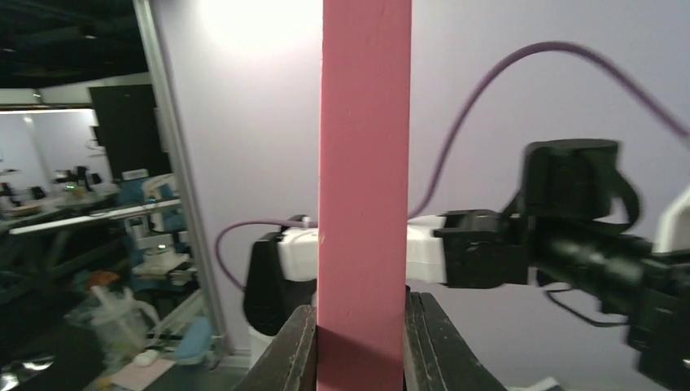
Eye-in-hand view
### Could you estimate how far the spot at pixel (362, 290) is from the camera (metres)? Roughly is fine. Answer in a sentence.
Along the camera's viewing axis, the spot at pixel (362, 290) is 0.08 meters out.

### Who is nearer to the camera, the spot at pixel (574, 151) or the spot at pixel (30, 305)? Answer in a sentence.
For the spot at pixel (574, 151) versus the spot at pixel (30, 305), closer to the camera is the spot at pixel (574, 151).

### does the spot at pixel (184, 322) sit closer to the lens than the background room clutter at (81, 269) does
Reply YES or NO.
YES

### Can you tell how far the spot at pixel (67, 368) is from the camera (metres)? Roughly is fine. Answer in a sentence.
The camera is separated from the spot at pixel (67, 368) by 0.83 meters.

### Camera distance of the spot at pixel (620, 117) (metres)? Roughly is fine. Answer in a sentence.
The spot at pixel (620, 117) has a depth from the camera of 0.59 meters.

